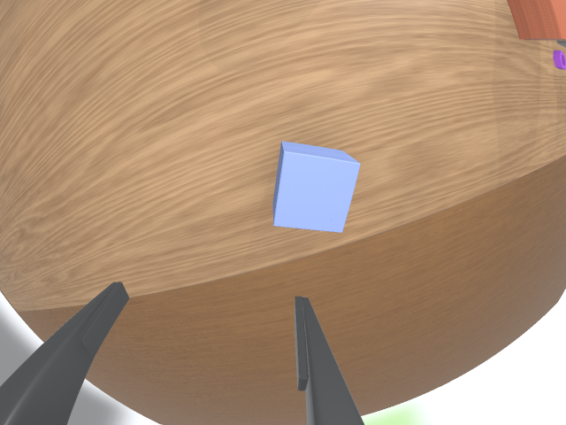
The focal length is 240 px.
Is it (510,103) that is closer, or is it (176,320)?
(510,103)

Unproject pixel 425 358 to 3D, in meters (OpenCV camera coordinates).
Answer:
(1.518, 1.546, 1.852)

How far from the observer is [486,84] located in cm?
11.0

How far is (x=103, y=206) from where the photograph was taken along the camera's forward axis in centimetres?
14.1

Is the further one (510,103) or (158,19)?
(510,103)

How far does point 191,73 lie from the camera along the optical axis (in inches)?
4.30

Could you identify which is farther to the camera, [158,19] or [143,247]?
[143,247]

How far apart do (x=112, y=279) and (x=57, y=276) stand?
10.0cm

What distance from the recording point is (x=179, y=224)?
15.0 cm

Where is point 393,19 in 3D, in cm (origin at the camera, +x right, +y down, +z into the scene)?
(6.5, -11.4, 9.6)

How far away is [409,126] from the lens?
0.415ft

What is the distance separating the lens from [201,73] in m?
0.110

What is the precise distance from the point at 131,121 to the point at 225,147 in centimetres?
6.5

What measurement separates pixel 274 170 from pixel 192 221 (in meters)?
0.065

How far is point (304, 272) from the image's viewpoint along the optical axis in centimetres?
118.4

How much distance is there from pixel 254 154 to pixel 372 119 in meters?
0.073

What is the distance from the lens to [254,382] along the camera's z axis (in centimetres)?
178.4
